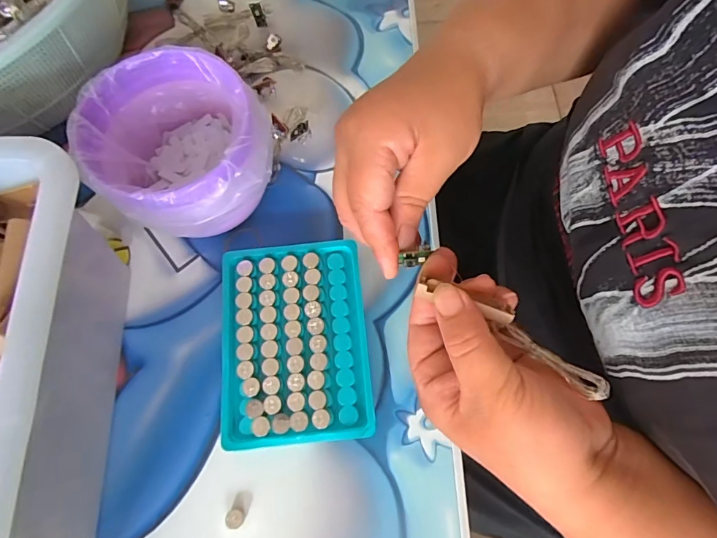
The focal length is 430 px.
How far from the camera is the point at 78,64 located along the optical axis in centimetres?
31.6

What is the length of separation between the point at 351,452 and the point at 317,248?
13.9cm

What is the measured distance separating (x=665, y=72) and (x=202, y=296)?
0.985 ft

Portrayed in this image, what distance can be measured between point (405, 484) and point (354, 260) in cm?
14.9

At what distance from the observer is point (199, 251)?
327 mm

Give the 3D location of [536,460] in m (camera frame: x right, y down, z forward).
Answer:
(0.076, 0.082, 0.184)

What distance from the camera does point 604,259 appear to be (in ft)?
0.691

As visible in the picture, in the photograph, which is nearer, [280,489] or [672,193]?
[672,193]

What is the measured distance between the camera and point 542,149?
0.392 meters

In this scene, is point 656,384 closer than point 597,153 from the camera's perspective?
Yes

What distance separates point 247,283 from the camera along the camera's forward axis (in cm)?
29.7

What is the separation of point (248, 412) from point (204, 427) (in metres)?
0.042

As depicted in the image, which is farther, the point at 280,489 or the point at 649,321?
the point at 280,489

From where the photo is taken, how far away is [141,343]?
12.06 inches

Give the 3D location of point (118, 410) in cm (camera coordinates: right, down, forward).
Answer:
(-16.3, 9.6, 29.0)

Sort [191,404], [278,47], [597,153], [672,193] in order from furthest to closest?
[278,47] > [191,404] > [597,153] > [672,193]

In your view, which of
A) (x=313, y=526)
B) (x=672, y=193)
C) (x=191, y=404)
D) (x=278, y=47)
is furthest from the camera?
(x=278, y=47)

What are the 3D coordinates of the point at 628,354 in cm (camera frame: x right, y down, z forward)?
(12.6, 4.0, 19.9)

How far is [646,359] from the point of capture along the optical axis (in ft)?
0.627

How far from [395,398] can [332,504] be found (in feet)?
0.247

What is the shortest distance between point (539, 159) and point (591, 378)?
236mm

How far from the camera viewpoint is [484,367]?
0.190 meters

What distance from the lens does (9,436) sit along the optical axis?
0.180 metres
